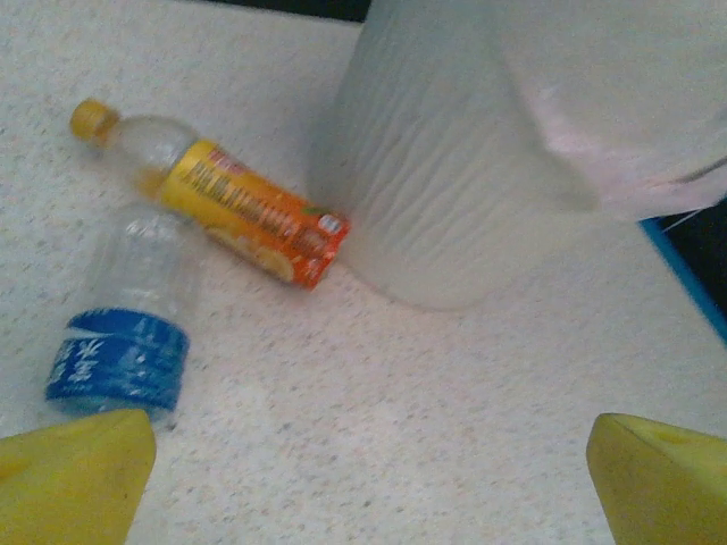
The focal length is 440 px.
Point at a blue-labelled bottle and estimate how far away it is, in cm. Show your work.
Position in the image: (125, 341)
Edges: (85, 300), (187, 334)
Size in the image = sqrt((187 - 85)^2 + (334 - 300)^2) = 108 px
True size: about 5.5 cm
Depth = focal length * true size / size in the image = 440 * 5.5 / 108 = 22.4 cm
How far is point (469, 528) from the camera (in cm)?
31.2
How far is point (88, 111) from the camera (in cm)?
30.0
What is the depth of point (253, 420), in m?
0.29
